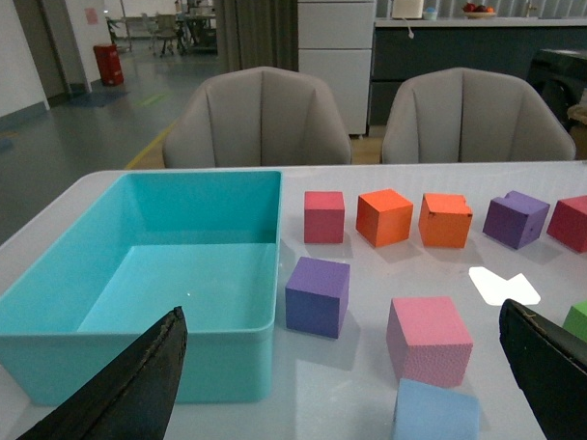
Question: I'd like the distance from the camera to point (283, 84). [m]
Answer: 1.008 m.

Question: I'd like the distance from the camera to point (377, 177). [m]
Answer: 0.803 m.

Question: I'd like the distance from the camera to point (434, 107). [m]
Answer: 1.017 m.

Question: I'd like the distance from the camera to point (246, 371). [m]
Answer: 0.321 m.

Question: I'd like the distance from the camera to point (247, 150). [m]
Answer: 1.023 m.

